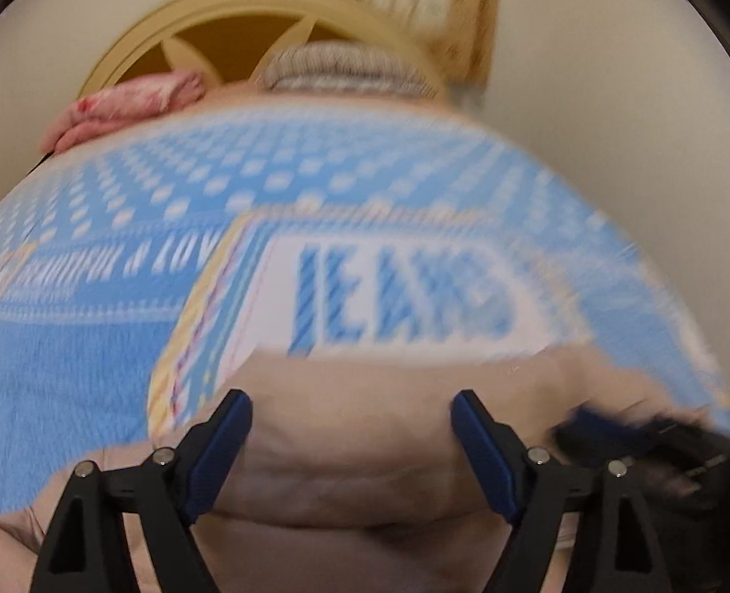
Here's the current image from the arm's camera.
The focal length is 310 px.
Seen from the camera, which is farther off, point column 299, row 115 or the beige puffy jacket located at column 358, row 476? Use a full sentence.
Of point column 299, row 115 and the beige puffy jacket located at column 358, row 476, the more distant from the viewpoint is point column 299, row 115.

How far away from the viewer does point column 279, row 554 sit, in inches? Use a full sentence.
Measured from the camera, point column 279, row 554 is 3.3 inches away.

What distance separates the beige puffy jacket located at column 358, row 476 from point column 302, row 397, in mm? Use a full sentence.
The real-world distance between the beige puffy jacket located at column 358, row 476 and point column 302, row 397 is approximately 38 millimetres.

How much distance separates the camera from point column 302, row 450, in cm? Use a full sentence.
From the lens, point column 302, row 450 is about 9.9 centimetres away.

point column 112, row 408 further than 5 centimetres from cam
yes

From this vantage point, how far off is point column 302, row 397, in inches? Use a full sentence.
In this image, the depth of point column 302, row 397 is roughly 4.5 inches.

